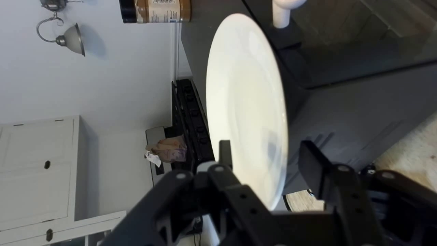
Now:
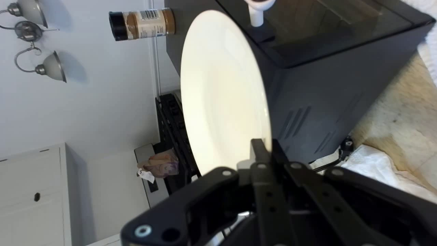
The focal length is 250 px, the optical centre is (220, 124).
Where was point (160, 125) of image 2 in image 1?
[173, 109]
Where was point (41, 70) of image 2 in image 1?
[62, 41]
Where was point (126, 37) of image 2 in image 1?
[135, 20]
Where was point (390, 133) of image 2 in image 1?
[424, 169]
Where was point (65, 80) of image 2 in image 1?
[83, 54]
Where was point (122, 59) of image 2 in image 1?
[143, 39]
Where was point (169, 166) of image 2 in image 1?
[177, 153]
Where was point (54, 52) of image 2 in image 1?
[75, 24]
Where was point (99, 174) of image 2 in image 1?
[109, 150]
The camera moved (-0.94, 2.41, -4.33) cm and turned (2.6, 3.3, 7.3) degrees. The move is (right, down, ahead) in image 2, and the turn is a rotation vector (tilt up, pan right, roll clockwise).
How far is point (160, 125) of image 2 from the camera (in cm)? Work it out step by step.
Match in image 1: (173, 109)
Lens distortion: small
Corrected for the turn = (173, 109) rotated by (-2.6, -3.3, -7.3) degrees = (157, 127)
Shift in x = 157 − 160 = -3 px, too small to triangulate
Depth ≈ 206.0 cm
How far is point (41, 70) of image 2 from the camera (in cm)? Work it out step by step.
Match in image 1: (62, 41)
Lens distortion: small
Corrected for the turn = (62, 41) rotated by (-2.6, -3.3, -7.3) degrees = (34, 72)
Shift in x = 34 − 41 = -7 px, too small to triangulate
Depth ≈ 141.0 cm
